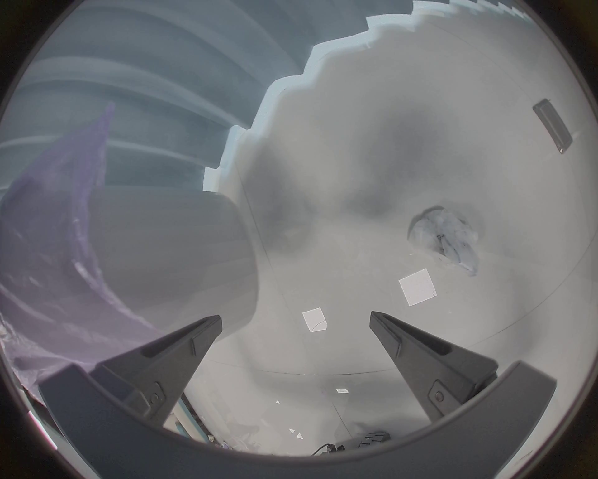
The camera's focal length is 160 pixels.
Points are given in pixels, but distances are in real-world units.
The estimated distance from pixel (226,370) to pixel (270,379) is 349 millimetres.
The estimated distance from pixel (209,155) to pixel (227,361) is 881 millimetres.
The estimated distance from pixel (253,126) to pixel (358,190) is 422 millimetres.
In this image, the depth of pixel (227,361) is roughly 616 millimetres.
